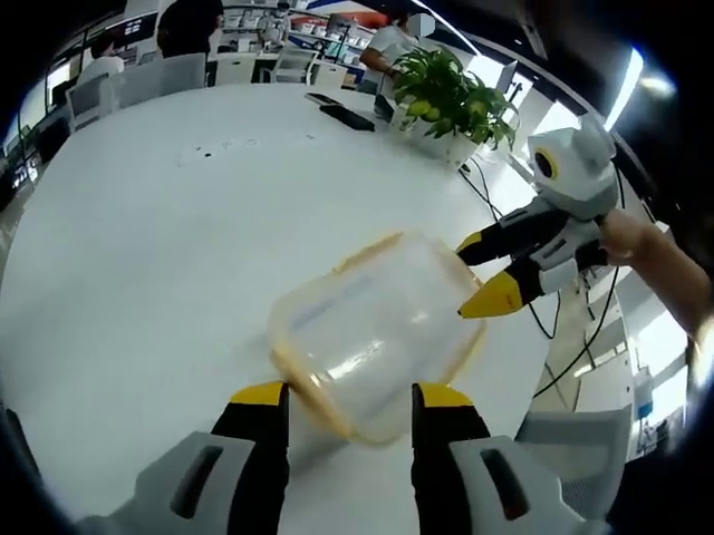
farther item, the spot at (529, 425) vs the plant at (451, 95): the plant at (451, 95)
the spot at (344, 240) distance to camera: 27.6 cm
the spot at (351, 251) vs the spot at (296, 285) depth delta: 4.9 cm
Distance (the plant at (451, 95), the spot at (344, 240)): 50.4 cm
depth of the spot at (330, 89): 79.1 cm
depth of the spot at (433, 168): 53.4 cm
